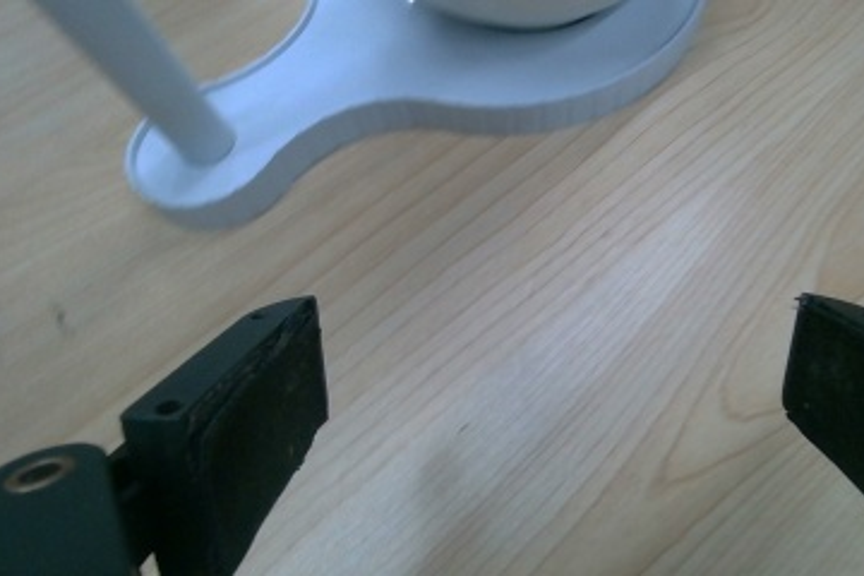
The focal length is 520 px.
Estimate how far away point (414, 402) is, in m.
0.157
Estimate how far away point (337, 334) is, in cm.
16.8
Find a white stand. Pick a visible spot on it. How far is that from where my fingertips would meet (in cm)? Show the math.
Where the fingertips would meet: pixel (541, 322), depth ≈ 11.4 cm
White stand: pixel (382, 66), depth ≈ 20.0 cm
Forward = object depth − fingertip depth = 20.0 − 11.4 = 8.6 cm
Right of the fingertips ≈ -5.4 cm
Down from the fingertips ≈ -9.3 cm
Straight-line distance = √(forward² + right² + down²) = √(8.6² + (-5.4)² + (-9.3)²) = 13.8 cm
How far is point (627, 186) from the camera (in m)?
0.184
